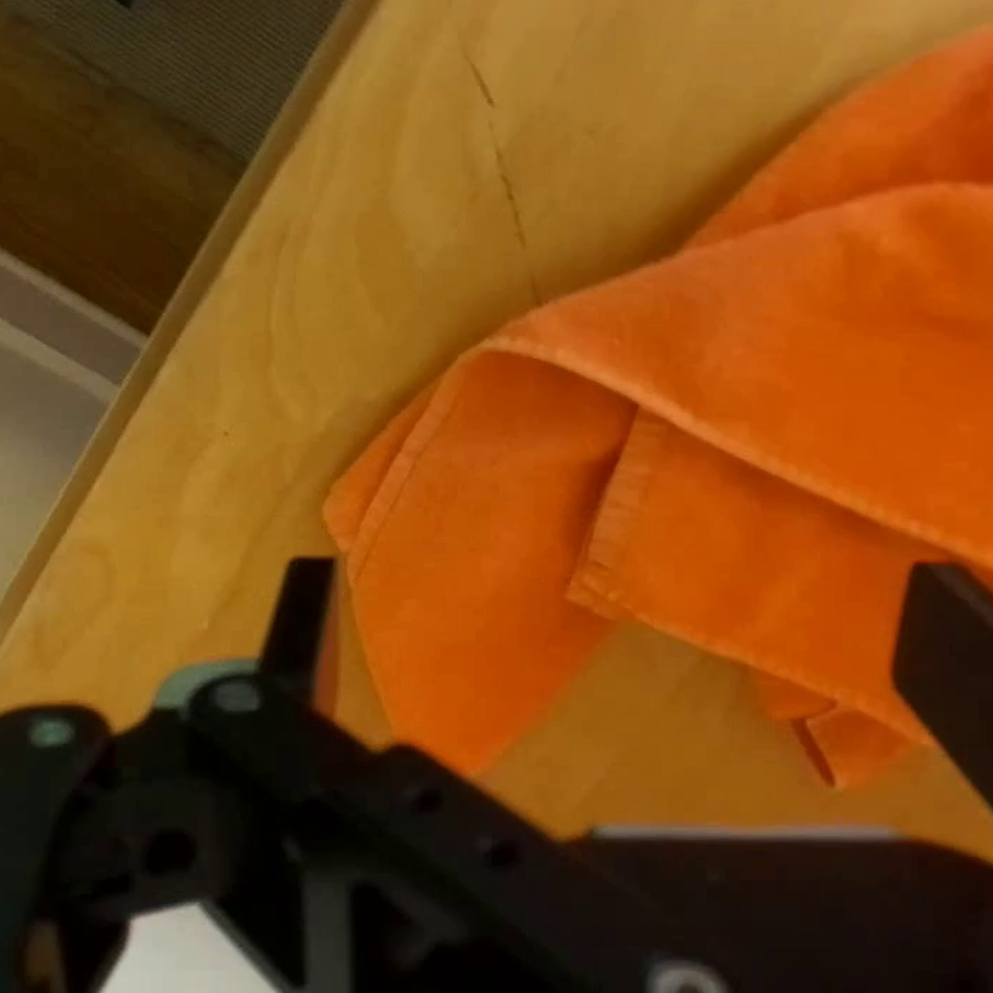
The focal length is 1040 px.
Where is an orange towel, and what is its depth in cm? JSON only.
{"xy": [962, 357], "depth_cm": 34.0}
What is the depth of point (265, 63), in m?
1.070
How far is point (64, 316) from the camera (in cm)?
107.4
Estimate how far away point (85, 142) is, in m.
1.095
